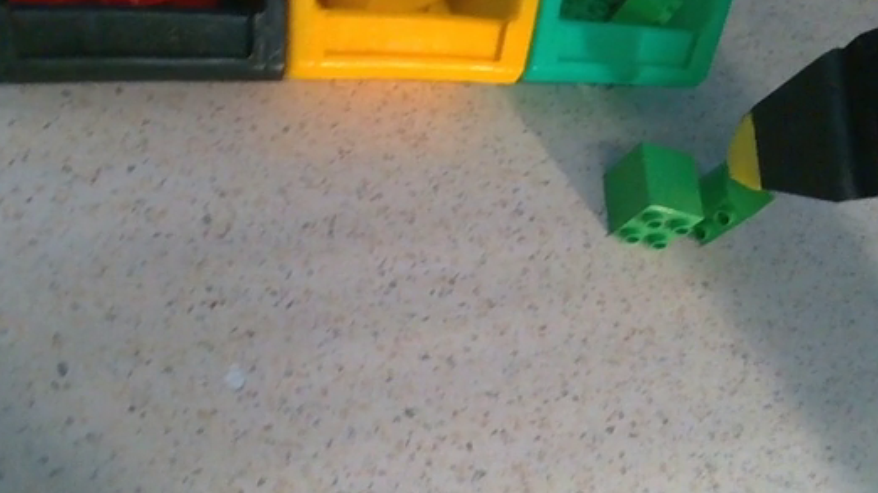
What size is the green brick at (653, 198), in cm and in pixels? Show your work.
Actual span ≈ 5.3 cm
Opposite edges: (647, 143), (659, 248)
Span in pixels = √((659 - 647)² + (248 - 143)²) = 106 px
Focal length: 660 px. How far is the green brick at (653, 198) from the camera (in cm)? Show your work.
Depth = focal length × actual span / span in pixels = 660 × 5.3 / 106 = 33.0 cm
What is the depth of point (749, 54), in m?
0.437
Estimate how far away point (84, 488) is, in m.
0.228
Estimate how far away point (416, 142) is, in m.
0.328
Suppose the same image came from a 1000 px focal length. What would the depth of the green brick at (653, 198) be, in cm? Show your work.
Depth = focal length × actual span / span in pixels = 1000 × 5.3 / 106 = 50.0 cm
